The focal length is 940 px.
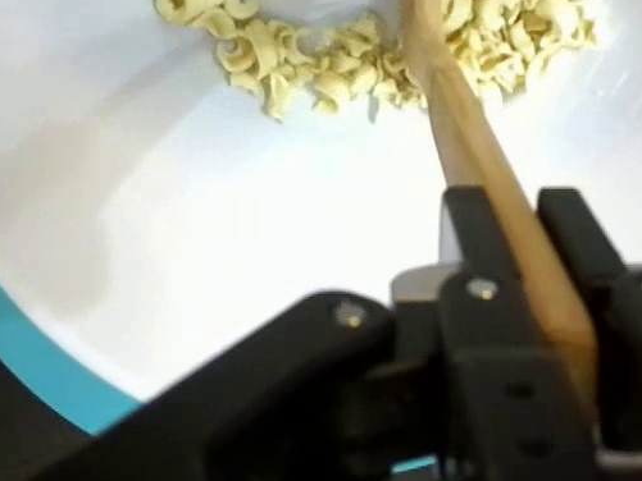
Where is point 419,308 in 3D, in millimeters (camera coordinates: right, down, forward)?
(14, 9, 132)

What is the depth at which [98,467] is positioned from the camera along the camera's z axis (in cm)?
9.6

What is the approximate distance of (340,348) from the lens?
114 millimetres

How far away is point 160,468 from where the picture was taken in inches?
3.77

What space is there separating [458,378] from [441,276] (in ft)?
0.14

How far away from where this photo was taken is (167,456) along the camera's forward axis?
0.319 feet

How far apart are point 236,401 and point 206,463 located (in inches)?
0.41

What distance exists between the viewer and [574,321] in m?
0.13

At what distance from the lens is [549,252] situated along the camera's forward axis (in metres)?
0.15

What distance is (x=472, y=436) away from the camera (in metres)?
0.09

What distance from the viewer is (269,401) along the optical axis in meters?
0.10

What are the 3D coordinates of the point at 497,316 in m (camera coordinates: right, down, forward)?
(0.023, 0.010, 0.122)

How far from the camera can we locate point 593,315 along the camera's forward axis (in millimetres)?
136

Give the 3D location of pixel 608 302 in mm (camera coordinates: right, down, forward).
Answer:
(40, 9, 131)

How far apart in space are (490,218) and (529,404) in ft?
0.20
